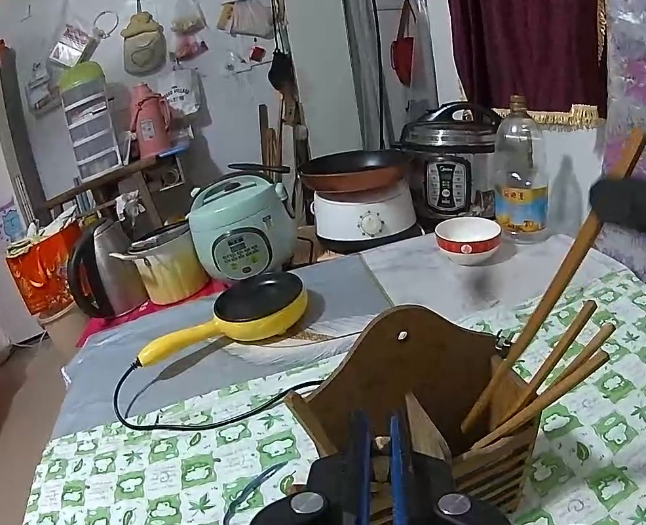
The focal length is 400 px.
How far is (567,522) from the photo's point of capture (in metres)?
0.237

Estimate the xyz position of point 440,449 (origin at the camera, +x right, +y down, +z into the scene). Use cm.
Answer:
(6.8, 11.0, 21.3)

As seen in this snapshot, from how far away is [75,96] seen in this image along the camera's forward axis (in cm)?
156.4

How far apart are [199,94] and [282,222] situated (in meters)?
1.644

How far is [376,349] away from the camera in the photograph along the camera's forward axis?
0.241 meters

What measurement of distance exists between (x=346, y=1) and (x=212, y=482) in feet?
7.357

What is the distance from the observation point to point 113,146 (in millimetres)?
1763

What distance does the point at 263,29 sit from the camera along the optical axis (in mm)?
1976

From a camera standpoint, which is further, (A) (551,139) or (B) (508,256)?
(A) (551,139)

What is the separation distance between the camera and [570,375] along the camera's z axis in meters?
0.185

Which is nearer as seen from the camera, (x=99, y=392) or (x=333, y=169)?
(x=99, y=392)

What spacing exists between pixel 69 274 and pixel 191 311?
336 mm

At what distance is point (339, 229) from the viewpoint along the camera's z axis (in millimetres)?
837

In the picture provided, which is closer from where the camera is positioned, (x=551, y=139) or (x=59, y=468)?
(x=59, y=468)

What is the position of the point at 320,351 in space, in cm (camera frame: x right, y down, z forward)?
(-0.5, 12.2, 54.5)

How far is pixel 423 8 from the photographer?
3.775ft

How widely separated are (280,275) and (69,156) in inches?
80.62

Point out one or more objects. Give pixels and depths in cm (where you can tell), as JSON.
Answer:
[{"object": "bowl", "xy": [467, 238], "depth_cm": 66.8}, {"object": "black cable", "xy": [175, 428]}, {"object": "wooden utensil holder", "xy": [419, 349], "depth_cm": 24.9}, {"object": "bottle", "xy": [521, 172], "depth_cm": 69.1}, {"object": "yellow electric pan", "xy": [261, 307], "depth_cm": 60.2}]
